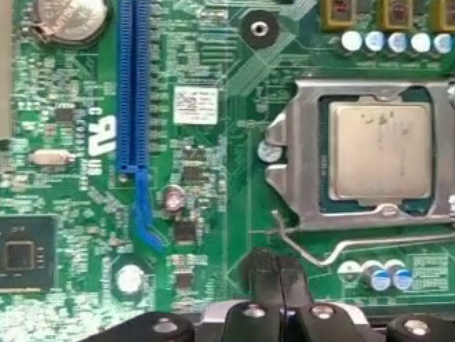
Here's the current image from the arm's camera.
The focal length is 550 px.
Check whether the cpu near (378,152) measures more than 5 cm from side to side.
no
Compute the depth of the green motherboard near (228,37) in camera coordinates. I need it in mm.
roughly 171 mm
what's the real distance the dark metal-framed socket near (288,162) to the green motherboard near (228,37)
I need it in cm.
roughly 4.3 cm
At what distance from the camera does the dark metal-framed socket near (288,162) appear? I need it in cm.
roughly 17.0 cm
